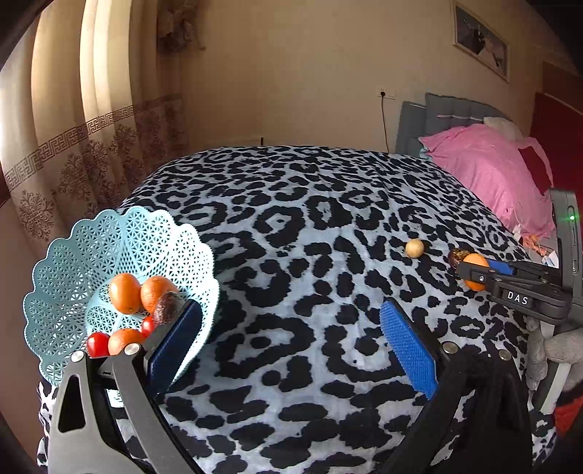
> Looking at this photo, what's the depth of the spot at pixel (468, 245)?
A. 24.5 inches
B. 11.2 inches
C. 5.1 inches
B. 11.2 inches
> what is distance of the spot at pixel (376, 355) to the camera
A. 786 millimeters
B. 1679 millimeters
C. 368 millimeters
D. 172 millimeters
D. 172 millimeters
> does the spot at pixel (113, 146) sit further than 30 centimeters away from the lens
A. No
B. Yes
B. Yes
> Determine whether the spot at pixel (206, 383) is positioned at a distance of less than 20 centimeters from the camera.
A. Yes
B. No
A. Yes
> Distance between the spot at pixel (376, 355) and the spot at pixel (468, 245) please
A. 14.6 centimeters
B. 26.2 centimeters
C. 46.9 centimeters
B. 26.2 centimeters
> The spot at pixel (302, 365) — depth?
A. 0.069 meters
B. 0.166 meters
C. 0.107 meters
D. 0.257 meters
B. 0.166 meters
